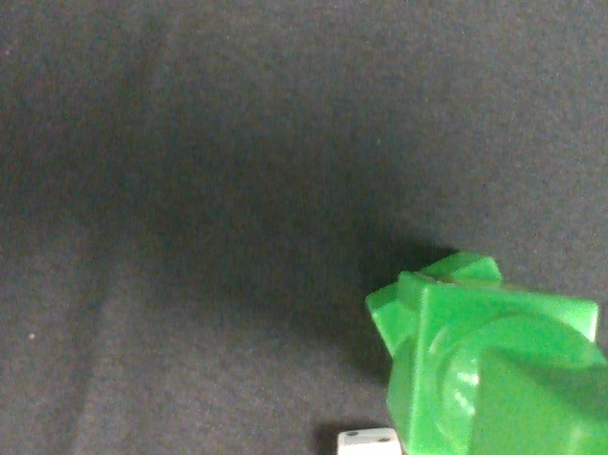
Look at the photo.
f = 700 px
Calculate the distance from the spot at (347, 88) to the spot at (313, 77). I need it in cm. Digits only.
1.0

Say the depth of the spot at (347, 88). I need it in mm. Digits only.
200

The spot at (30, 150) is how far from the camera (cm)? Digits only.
20.5

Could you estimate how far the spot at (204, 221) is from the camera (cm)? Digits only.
20.2

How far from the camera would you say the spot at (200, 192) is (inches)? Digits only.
8.0

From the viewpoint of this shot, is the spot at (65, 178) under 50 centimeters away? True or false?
true

